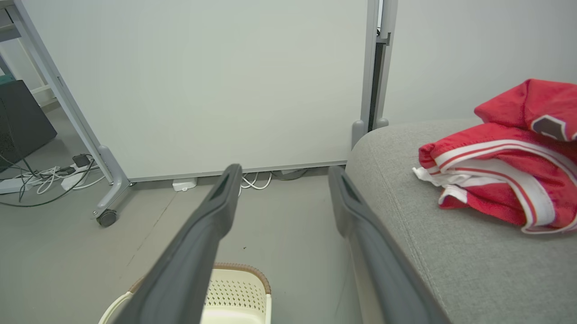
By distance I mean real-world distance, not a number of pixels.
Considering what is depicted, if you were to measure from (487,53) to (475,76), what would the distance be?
0.068m

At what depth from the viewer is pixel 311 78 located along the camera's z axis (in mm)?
667

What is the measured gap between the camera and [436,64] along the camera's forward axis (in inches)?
24.85

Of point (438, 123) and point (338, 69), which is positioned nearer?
point (438, 123)

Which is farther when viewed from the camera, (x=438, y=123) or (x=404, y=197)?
(x=438, y=123)

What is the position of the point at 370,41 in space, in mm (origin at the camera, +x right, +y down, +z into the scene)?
(235, -335, 609)

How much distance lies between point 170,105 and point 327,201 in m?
0.622

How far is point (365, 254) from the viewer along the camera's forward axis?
67mm

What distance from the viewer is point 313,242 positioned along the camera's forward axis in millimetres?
646

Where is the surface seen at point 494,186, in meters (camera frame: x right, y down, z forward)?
(0.223, 0.028, 0.226)

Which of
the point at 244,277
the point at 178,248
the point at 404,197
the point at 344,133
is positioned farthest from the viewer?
the point at 344,133

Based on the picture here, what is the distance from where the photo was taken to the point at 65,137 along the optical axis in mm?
1620

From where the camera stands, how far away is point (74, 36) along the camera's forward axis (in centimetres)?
60.4

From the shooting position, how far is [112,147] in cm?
81.5

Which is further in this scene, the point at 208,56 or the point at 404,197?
the point at 208,56

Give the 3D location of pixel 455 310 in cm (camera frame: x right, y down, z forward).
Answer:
(14.9, 13.3, 18.5)

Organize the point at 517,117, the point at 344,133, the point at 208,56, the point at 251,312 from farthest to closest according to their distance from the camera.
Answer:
the point at 344,133, the point at 208,56, the point at 251,312, the point at 517,117

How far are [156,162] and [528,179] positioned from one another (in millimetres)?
987

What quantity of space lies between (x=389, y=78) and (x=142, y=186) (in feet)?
3.515

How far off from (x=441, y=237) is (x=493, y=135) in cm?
12.8

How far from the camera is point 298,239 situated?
0.660 m

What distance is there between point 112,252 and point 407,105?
106.9cm

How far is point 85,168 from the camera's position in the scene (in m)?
1.130
